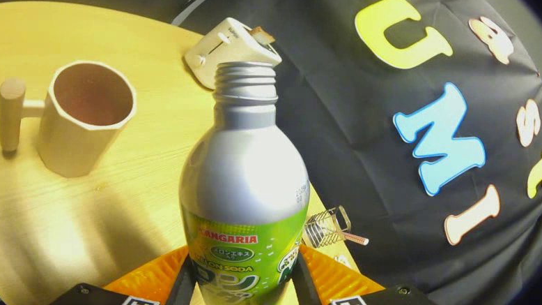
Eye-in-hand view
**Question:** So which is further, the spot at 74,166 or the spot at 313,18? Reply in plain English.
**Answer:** The spot at 313,18 sits farther back.

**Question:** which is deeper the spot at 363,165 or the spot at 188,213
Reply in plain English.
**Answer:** The more distant is the spot at 363,165.

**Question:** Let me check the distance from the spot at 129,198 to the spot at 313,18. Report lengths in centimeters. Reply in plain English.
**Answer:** Just about 82.7cm.

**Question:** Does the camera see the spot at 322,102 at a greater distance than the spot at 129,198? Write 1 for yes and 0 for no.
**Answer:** 1

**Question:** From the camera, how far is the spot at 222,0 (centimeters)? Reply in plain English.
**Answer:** Roughly 79.4cm.

